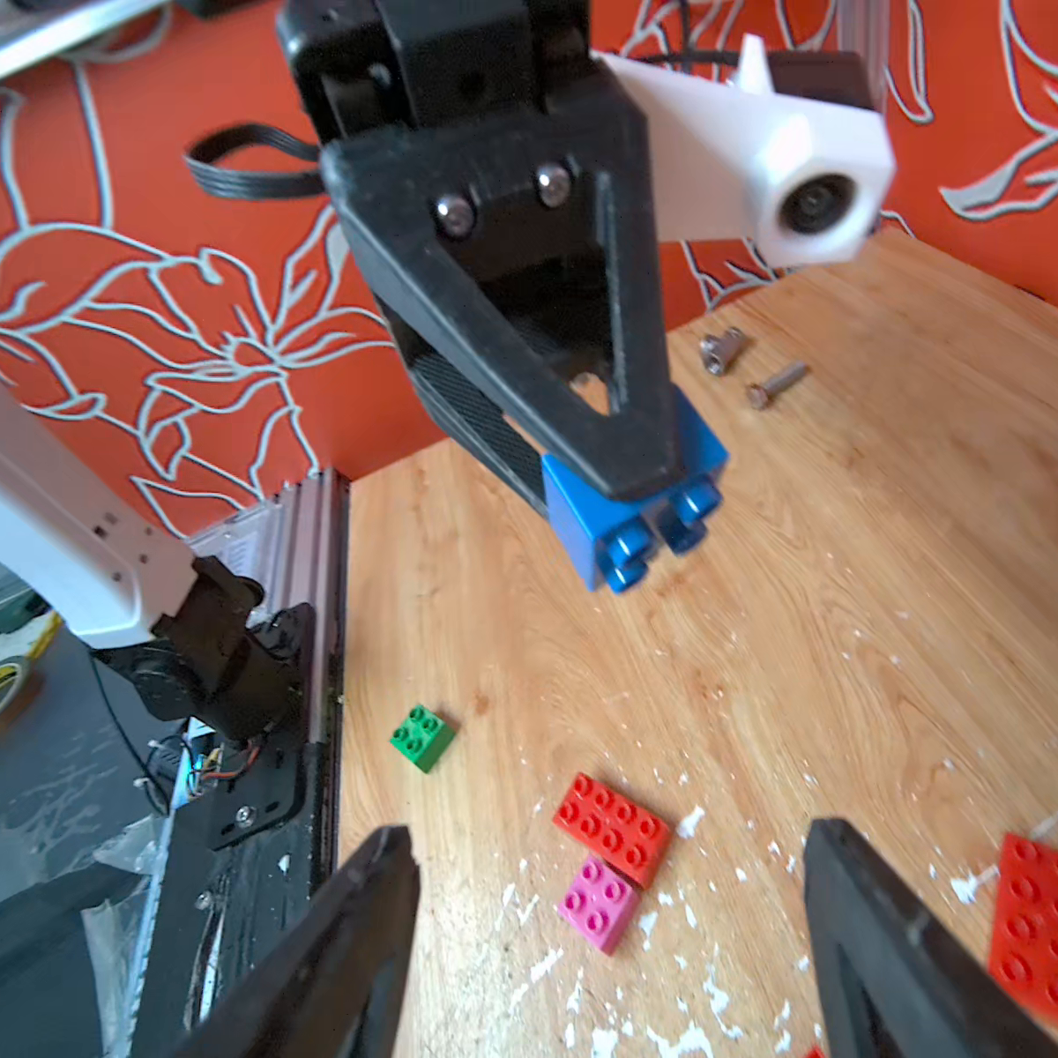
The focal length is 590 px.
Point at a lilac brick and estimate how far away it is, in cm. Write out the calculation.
Pixel: (600, 901)
Edge pixels: (570, 887), (628, 921)
Span in pixels = √((628 − 570)² + (921 − 887)²) = 67 px
Actual span ≈ 3.5 cm
Distance = focal length × actual span ÷ span in pixels = 590 × 3.5 ÷ 67 = 30.8 cm
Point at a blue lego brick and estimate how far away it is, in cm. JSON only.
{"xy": [606, 531], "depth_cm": 11.8}
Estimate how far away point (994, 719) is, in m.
0.342
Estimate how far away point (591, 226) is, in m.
0.136
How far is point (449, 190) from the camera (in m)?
0.121
